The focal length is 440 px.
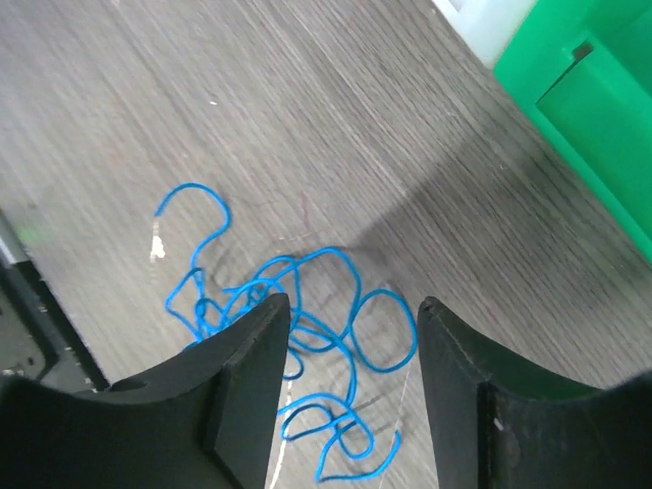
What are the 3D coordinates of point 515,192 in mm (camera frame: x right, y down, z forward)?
(65, -18, 147)

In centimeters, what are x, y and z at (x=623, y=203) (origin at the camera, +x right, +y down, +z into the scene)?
(7.3, -1.0, 10.3)

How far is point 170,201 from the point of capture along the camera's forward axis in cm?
22.6

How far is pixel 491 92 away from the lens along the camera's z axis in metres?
0.14

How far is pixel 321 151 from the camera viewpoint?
18.0cm

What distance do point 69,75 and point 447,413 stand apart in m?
0.26

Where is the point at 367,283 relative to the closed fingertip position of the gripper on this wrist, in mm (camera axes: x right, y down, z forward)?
(9, -4, 33)

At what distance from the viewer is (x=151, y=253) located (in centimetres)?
24.0

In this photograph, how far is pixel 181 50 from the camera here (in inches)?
8.05

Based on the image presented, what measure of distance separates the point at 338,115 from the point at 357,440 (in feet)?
0.47

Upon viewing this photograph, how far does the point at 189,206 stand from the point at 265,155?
5.2 centimetres

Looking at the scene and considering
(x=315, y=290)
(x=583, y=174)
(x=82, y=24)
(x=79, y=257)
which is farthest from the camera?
(x=79, y=257)

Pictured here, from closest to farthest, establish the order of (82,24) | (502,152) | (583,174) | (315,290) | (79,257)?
(583,174)
(502,152)
(315,290)
(82,24)
(79,257)

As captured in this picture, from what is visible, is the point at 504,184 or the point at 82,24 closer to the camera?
the point at 504,184

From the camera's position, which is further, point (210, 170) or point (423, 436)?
point (210, 170)

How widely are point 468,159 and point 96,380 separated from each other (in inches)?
10.52

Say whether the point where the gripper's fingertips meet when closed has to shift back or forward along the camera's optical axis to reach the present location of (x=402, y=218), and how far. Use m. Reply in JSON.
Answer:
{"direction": "forward", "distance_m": 0.020}

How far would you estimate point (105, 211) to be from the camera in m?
0.25

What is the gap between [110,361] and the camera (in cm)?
27.7

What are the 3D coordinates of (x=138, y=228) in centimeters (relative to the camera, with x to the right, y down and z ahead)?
(-9.9, -0.8, 24.2)

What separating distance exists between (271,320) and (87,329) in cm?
21.5

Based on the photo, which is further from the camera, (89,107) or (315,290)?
(89,107)

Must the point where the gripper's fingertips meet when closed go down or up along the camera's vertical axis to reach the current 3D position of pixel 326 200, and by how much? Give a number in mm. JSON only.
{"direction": "up", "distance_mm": 38}

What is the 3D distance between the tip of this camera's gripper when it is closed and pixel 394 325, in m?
0.04

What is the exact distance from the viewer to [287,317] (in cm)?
14.2

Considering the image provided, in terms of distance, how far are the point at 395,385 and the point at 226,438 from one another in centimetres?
11.8

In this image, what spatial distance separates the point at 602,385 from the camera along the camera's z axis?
5.67 inches
